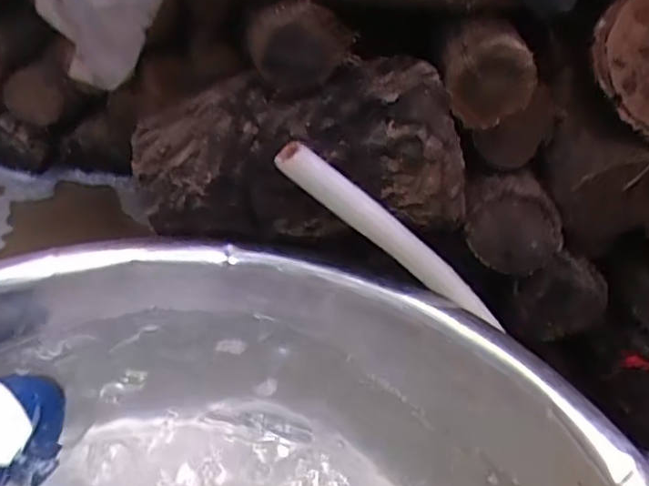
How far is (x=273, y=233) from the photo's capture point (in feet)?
1.790

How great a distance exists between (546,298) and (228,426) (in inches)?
12.25

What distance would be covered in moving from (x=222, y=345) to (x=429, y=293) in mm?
186

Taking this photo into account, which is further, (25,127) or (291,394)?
(25,127)

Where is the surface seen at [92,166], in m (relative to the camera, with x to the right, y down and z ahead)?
(-0.347, -0.115, 0.907)

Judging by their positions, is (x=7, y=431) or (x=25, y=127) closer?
(x=7, y=431)

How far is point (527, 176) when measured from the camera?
53.2cm

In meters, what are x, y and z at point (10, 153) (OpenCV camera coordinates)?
(-0.455, -0.130, 0.879)

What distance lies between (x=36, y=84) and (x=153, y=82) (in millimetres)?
193

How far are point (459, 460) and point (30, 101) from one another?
28.75 inches

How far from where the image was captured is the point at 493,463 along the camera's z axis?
18.61 inches

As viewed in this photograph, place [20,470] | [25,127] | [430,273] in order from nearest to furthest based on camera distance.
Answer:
1. [20,470]
2. [430,273]
3. [25,127]

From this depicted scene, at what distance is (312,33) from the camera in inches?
18.36

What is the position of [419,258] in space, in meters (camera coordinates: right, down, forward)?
(0.079, 0.013, 0.507)

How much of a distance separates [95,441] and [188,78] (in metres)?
0.443

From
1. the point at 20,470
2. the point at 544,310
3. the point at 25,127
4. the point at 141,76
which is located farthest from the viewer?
the point at 25,127

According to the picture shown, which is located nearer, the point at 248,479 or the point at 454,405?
the point at 248,479

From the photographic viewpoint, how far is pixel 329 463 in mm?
453

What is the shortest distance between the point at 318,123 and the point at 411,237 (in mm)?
122

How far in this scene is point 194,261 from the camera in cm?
55.5

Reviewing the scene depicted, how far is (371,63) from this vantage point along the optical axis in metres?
0.501

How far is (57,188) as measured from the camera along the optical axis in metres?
0.888

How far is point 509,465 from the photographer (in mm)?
466
